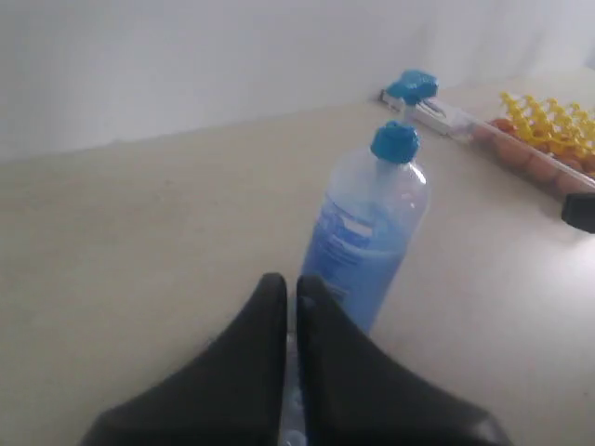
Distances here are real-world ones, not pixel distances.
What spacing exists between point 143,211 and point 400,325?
319 mm

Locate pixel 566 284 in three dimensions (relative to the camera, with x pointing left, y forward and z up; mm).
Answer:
(-316, 539, -96)

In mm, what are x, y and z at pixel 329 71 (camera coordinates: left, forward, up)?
(-58, 786, 225)

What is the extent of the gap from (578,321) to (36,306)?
1.769 feet

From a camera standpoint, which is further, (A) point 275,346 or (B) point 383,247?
(B) point 383,247

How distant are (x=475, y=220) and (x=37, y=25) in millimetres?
567

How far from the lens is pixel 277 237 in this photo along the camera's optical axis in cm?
54.1

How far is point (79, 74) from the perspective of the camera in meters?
0.52

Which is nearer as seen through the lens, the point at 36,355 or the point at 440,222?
the point at 36,355

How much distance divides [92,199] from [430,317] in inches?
16.03

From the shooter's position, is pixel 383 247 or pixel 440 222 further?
pixel 440 222

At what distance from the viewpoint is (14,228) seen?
0.49 metres

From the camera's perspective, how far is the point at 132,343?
0.40 m

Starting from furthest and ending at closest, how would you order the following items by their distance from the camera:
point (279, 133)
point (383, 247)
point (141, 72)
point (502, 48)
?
point (502, 48) → point (279, 133) → point (141, 72) → point (383, 247)

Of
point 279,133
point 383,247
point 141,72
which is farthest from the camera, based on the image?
point 279,133

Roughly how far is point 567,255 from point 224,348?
0.63 metres

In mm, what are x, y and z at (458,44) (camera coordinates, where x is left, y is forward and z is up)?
(-350, 991, 340)

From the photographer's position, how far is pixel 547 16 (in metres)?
1.16

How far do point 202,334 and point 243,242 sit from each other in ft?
0.44

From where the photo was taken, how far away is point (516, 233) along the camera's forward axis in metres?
0.62

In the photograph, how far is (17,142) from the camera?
1.715ft

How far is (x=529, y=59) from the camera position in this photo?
1.23 meters

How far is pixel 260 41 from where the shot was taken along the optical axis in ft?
2.15
